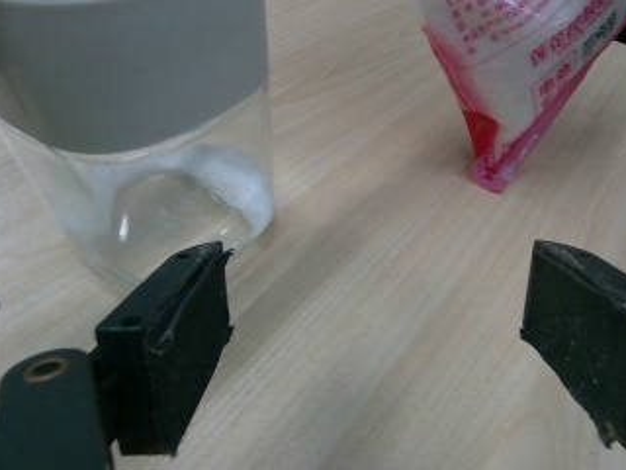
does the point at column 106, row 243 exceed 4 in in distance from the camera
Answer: yep
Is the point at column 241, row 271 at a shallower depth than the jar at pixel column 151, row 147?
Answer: nope
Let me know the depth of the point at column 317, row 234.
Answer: Its depth is about 18.6 cm.
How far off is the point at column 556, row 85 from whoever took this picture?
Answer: Roughly 16.8 cm.
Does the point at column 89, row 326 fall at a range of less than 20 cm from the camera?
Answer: yep
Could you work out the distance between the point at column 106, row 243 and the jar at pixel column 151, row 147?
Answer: Roughly 7.9 cm.
